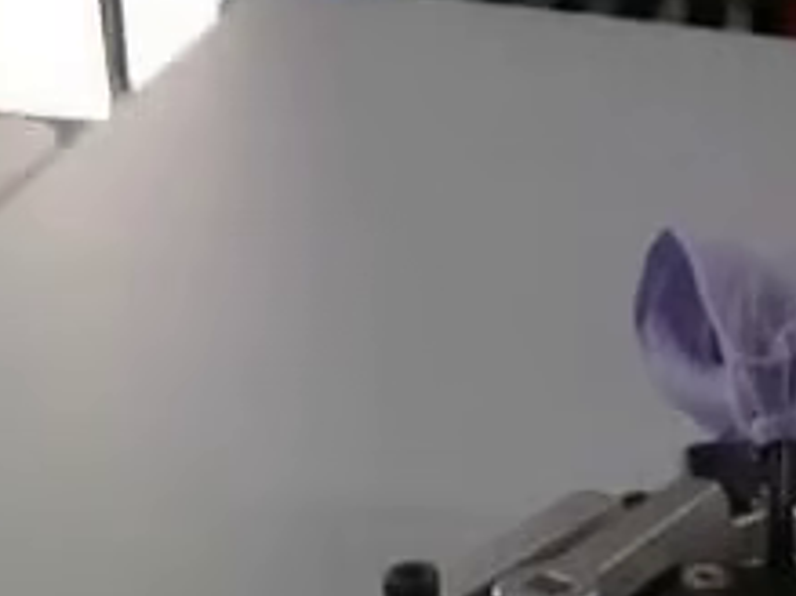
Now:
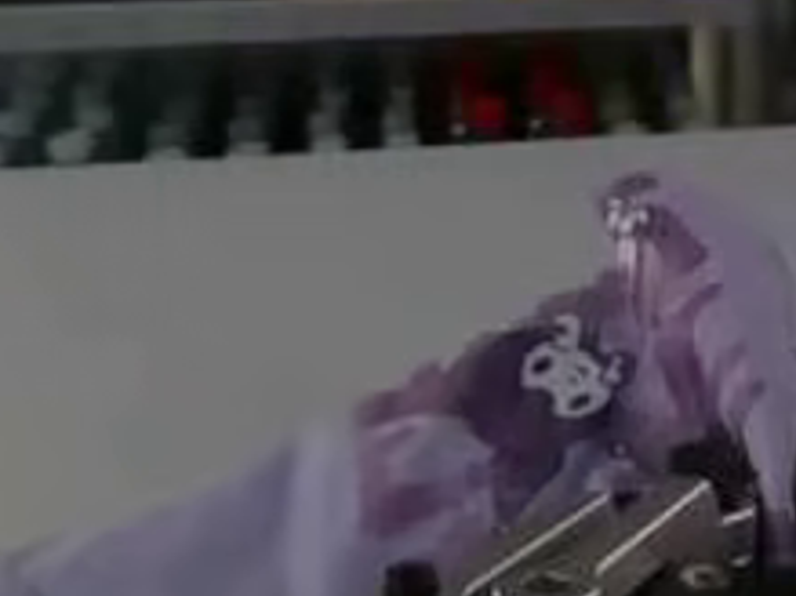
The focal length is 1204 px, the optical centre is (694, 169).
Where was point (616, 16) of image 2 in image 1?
out of view
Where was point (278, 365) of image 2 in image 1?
[746, 211]
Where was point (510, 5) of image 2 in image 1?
out of view
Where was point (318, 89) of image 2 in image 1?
out of view
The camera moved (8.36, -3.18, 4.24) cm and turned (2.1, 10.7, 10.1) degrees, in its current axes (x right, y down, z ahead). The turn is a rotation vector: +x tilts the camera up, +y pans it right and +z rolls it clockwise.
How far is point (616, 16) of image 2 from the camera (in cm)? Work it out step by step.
Match in image 1: out of view, so can't triangulate
Depth ~ 110.8 cm
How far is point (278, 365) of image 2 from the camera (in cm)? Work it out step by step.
Match in image 1: (746, 211)
Lens distortion: small
Without the rotation = (746, 211) rotated by (-2.1, -10.7, -10.1) degrees = (532, 266)
Disparity in x = 532 - 278 = 254 px
Pixels from centre = 532 - 694 = -162 px
Depth = (focal length * move right - pixels from centre * move ahead) / disparity = (1204 * 8.36 - (-162) * 4.24) / 254 = (10065.44 - (-686.88)) / 254 = 10752.32 / 254 = 42.3 cm
